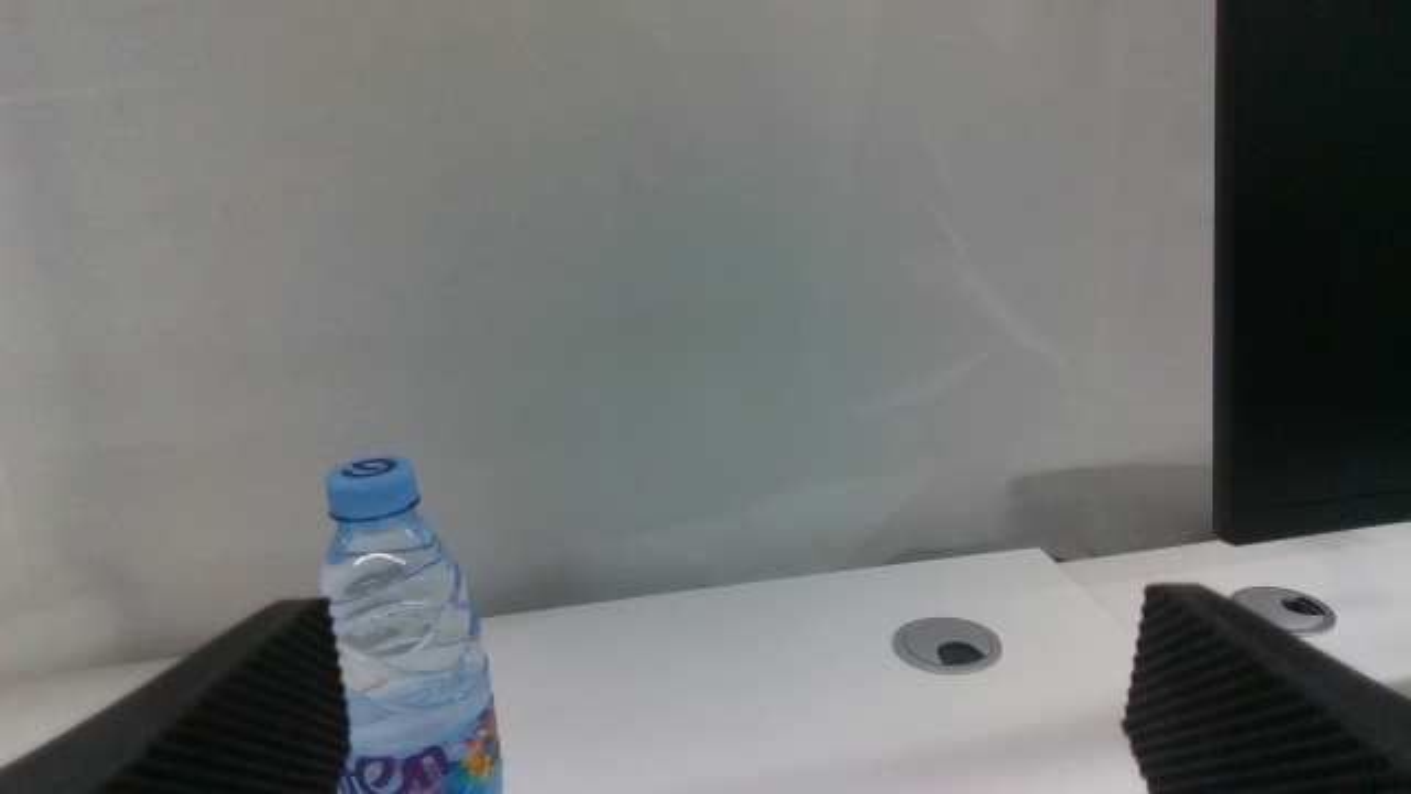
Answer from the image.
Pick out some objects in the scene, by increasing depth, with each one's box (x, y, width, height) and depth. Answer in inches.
- clear plastic water bottle: [322, 457, 181, 337], 13.7 in
- black monitor: [1213, 0, 198, 545], 15.9 in

